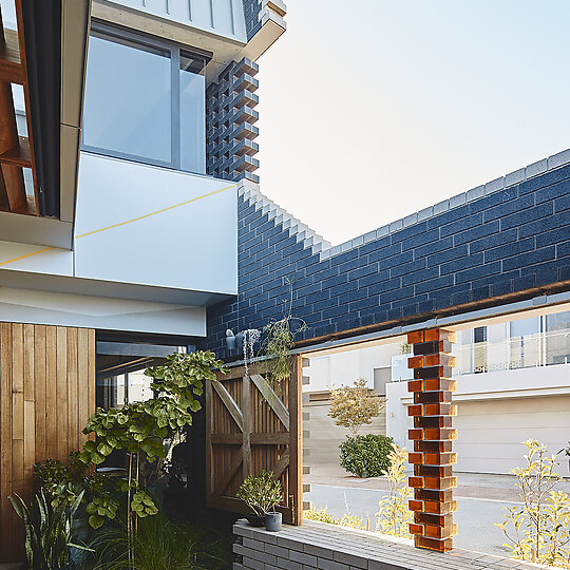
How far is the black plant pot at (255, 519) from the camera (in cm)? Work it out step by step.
Endpoints: (246, 519), (264, 519)
Actual size ≈ 17.9 cm
Size in the image = 264 − 246 = 18 px
Focal length ≈ 670 px
Distance from the camera = focal length × actual size ÷ size in the image = 670 × 17.9 ÷ 18 = 666.3 cm
